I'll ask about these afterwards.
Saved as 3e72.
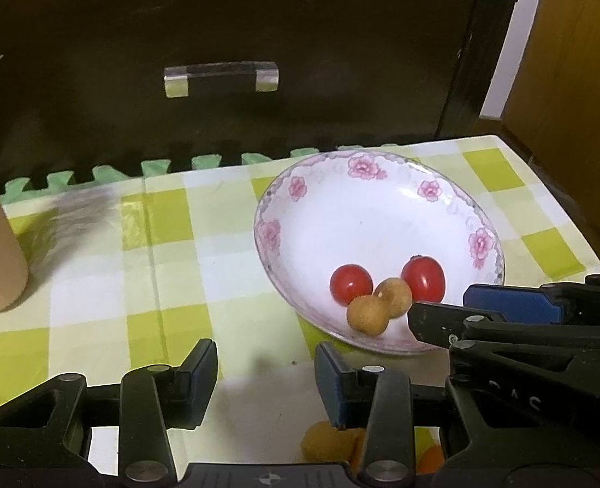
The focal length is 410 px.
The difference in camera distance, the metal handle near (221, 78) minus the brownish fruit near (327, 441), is 10.0 centimeters.
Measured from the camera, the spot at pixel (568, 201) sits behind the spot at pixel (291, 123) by 38.1 centimeters.
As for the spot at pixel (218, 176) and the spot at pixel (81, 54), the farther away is the spot at pixel (218, 176).
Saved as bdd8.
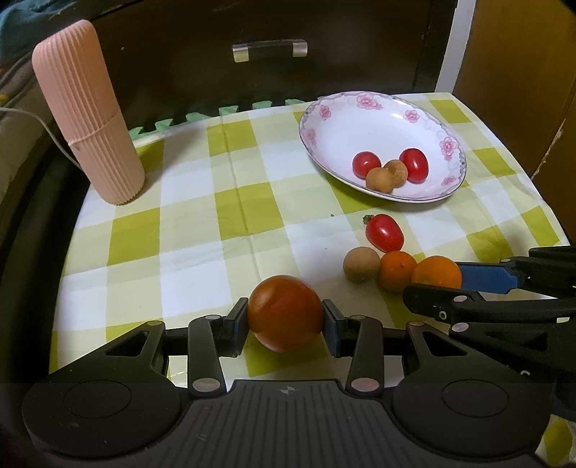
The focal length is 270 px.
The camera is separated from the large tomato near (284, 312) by 12.6 centimeters.
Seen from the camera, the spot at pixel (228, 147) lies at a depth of 28.6 centimeters.
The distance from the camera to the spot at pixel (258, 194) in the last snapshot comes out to 24.9 centimeters.
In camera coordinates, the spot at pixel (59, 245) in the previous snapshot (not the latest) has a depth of 27.7 centimeters.
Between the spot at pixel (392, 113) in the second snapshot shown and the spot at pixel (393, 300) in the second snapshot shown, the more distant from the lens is the spot at pixel (392, 113) in the second snapshot shown.
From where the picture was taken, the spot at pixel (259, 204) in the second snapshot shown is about 24.3 centimeters away.
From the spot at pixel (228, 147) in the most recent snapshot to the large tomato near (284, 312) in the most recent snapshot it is 22.2 centimeters.
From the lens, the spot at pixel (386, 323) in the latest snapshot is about 18.6 centimeters away.
